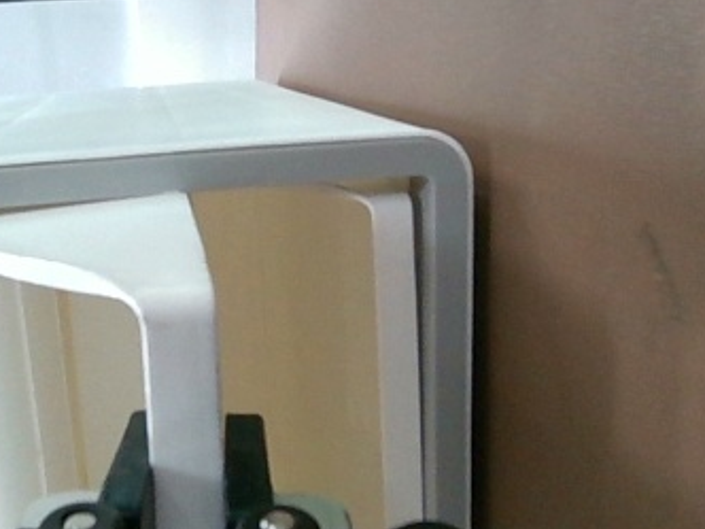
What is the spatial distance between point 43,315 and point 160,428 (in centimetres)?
12.9

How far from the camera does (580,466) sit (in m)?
0.206

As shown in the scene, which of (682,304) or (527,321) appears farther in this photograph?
(527,321)

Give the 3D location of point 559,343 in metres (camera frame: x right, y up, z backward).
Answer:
(0.049, -0.018, -0.209)

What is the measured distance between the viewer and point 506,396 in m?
0.244

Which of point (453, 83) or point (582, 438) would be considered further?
point (453, 83)

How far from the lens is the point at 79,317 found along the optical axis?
0.259 m

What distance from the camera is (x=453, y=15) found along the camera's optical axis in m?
0.252

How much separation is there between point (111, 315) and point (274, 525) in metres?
0.151

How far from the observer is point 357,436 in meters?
0.277

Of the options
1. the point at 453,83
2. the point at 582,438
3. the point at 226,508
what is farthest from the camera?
the point at 453,83

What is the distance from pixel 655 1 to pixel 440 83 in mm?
115

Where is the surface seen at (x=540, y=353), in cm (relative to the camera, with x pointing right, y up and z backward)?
(4.7, -2.2, -22.0)

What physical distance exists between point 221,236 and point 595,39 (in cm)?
13.6

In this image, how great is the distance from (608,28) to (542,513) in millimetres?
126

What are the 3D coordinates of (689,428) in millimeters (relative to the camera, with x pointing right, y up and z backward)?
(61, -30, -164)

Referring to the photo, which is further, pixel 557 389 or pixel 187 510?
pixel 557 389

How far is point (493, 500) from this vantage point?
26.1 centimetres

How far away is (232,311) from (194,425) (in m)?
0.149

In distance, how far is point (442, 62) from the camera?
0.264 metres

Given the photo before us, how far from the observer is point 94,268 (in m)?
0.147

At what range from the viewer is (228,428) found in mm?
158

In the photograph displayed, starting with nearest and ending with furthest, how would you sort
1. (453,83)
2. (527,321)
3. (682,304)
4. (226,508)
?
(226,508) → (682,304) → (527,321) → (453,83)
